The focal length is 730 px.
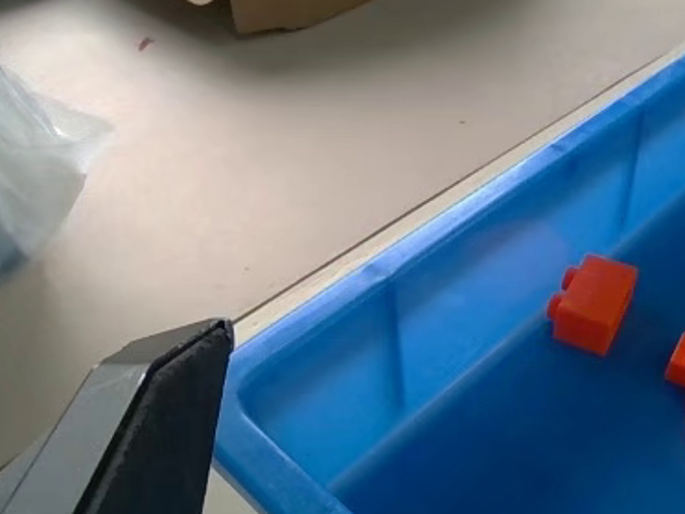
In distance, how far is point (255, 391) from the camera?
159 mm

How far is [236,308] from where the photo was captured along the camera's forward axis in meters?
0.256

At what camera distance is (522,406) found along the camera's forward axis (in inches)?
8.41

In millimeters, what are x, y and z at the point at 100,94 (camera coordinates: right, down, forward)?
(-118, -79, 375)

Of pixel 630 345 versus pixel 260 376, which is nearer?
pixel 260 376

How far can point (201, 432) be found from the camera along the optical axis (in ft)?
0.290

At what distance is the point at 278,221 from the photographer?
29.0 centimetres

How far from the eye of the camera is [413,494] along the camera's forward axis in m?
0.194

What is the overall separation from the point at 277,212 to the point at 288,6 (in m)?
0.161

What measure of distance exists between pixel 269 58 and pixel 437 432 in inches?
9.80

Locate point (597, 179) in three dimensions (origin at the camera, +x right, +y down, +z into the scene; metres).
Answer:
(0.082, -0.025, 0.229)

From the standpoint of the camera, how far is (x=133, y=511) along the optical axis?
0.068 meters

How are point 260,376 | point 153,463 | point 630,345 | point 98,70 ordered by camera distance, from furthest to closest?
1. point 98,70
2. point 630,345
3. point 260,376
4. point 153,463

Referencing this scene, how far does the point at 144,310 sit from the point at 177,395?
189 millimetres

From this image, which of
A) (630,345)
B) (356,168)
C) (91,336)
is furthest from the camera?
(356,168)

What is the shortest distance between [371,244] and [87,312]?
104 millimetres

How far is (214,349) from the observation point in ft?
0.304

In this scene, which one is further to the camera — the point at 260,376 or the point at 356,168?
the point at 356,168

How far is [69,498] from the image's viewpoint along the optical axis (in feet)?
0.202

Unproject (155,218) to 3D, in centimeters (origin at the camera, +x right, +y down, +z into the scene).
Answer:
(-7.4, -1.5, 29.9)

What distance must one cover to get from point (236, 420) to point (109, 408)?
7.7 cm

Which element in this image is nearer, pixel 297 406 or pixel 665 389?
pixel 297 406
